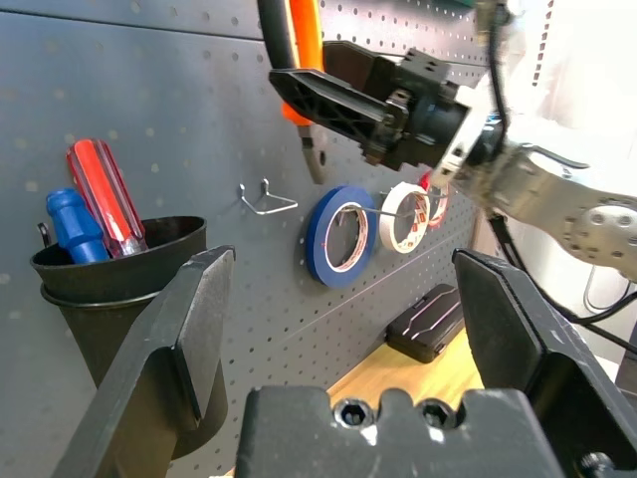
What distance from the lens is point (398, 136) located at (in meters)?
0.236

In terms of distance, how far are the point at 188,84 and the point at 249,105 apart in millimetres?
55

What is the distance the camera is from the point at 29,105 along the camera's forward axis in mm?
209

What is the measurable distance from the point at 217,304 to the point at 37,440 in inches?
9.48

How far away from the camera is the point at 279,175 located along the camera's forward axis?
1.178ft

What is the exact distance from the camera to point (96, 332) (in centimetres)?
18.0

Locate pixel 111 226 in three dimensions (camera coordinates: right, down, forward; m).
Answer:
(-0.113, -0.006, 0.216)

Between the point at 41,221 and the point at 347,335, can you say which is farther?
the point at 347,335

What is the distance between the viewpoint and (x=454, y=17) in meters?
0.533

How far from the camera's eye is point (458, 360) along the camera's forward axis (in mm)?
580

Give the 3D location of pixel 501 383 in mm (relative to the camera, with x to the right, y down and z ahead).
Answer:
(44, 35, 92)

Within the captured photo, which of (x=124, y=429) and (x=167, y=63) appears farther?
(x=167, y=63)

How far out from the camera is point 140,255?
16.8 cm

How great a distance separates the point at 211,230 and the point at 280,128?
0.108 metres

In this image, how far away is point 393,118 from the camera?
0.224 meters

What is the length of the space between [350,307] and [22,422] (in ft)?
1.155
